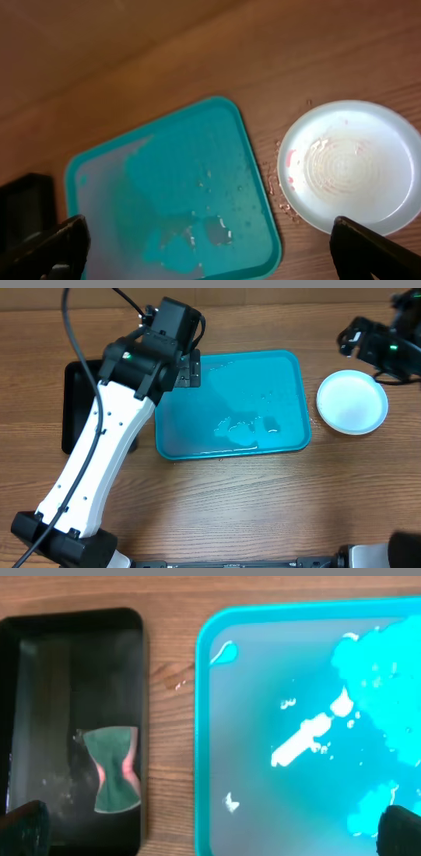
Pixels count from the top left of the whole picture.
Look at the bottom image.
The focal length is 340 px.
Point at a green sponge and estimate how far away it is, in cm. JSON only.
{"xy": [112, 770], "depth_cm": 35.6}
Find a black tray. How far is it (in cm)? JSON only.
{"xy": [16, 721], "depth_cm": 41.0}
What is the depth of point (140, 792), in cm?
35.0
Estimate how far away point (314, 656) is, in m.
0.38
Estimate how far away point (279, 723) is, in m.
0.37
